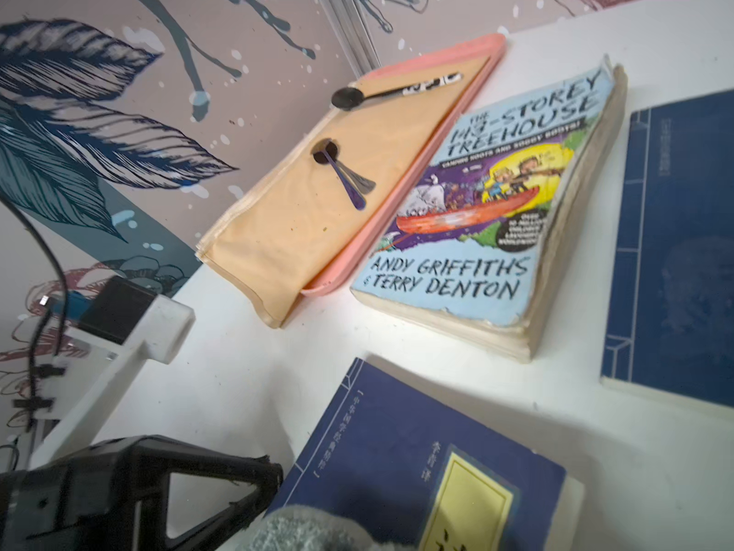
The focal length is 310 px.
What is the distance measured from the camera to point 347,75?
61.9 cm

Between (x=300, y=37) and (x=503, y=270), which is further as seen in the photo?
(x=300, y=37)

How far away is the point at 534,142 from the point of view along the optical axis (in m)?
0.200

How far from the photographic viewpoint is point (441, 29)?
0.460 m

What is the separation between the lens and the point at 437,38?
1.558ft

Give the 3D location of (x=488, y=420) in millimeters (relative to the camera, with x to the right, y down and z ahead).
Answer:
(57, 64, 147)

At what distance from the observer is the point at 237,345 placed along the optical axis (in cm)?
28.3

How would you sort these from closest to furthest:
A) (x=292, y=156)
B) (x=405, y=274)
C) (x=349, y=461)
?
(x=349, y=461) → (x=405, y=274) → (x=292, y=156)

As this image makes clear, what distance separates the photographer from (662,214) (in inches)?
5.99

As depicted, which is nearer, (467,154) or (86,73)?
(467,154)

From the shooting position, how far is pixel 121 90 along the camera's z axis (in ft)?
1.328

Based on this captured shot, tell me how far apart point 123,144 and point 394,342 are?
47.3 cm

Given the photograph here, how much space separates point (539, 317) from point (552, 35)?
0.335 meters

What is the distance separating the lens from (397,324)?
206 mm

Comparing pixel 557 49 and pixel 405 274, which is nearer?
pixel 405 274

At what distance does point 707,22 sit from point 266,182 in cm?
43.4

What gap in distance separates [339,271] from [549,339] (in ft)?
0.514

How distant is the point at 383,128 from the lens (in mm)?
371

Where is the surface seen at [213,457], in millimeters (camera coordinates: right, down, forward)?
(-74, 81, 147)

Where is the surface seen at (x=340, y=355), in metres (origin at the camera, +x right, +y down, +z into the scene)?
(-0.019, 0.052, 0.215)

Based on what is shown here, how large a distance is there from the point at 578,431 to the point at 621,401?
0.020 metres

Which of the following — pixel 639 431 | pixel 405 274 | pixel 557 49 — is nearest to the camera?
pixel 639 431

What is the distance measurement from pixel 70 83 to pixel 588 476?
59.5 centimetres
